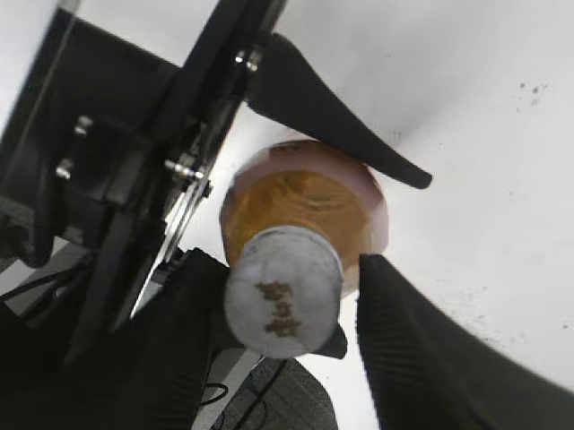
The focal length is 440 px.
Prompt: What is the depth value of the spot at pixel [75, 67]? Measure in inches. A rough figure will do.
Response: 5in

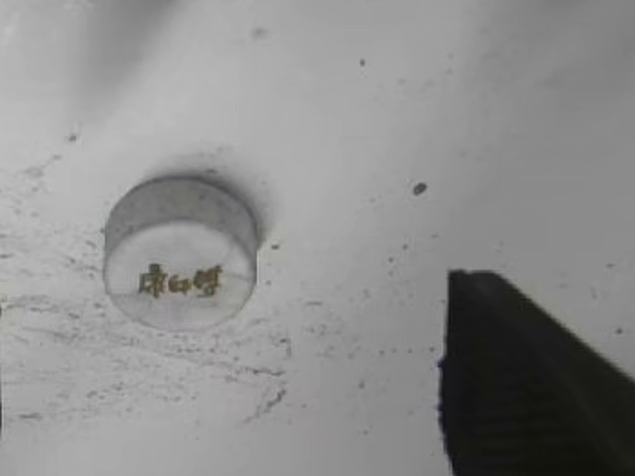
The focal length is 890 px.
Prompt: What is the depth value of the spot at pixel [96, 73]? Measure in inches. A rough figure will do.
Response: 6in

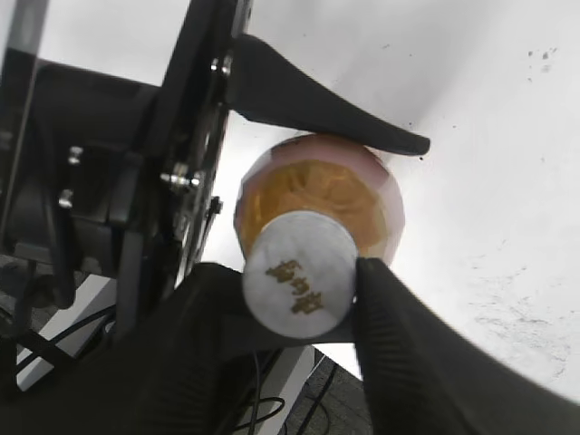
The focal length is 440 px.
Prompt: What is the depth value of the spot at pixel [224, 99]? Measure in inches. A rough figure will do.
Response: 6in

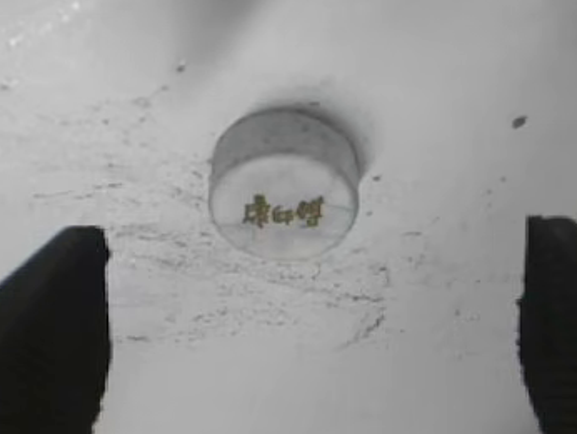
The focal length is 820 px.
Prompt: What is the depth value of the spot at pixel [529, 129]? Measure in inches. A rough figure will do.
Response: 6in

